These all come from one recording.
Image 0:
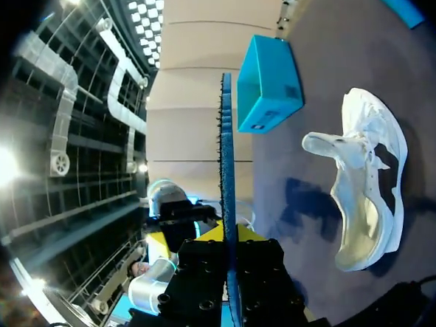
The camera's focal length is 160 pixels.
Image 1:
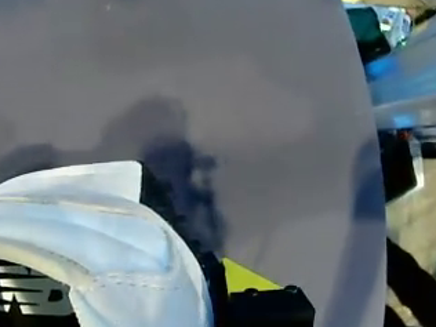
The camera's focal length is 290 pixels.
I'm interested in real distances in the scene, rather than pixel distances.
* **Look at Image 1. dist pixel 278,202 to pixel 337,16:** 33 centimetres
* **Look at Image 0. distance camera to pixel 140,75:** 527 centimetres
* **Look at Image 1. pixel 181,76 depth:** 39 centimetres
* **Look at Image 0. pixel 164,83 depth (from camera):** 191 centimetres
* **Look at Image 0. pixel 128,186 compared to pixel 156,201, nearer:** pixel 156,201
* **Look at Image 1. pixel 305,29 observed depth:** 42 centimetres
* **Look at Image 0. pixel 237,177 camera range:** 201 centimetres
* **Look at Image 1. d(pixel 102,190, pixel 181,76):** 30 centimetres
